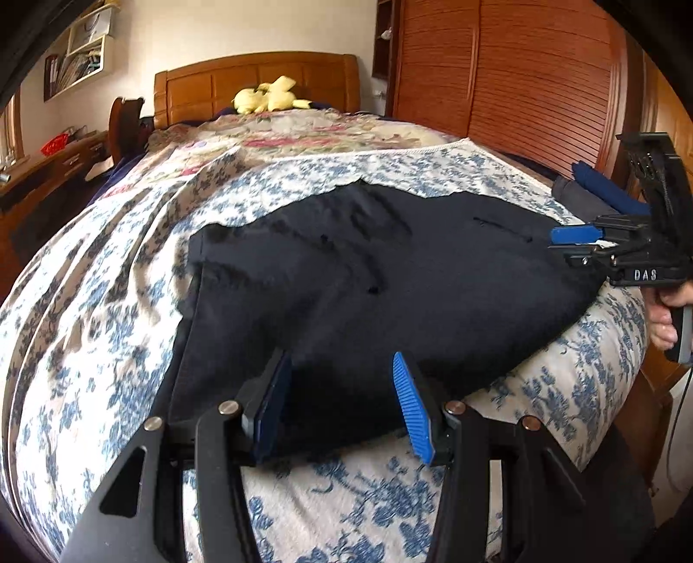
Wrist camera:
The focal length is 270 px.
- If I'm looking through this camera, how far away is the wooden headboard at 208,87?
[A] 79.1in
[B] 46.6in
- [B]
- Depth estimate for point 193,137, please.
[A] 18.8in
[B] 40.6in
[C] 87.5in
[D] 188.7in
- [B]
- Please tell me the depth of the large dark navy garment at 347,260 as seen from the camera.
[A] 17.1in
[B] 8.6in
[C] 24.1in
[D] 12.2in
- [B]
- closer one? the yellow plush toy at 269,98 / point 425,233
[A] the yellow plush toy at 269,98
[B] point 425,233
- [B]
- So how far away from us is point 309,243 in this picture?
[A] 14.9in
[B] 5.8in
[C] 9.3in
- [C]
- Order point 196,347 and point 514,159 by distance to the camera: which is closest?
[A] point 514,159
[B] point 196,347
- [B]
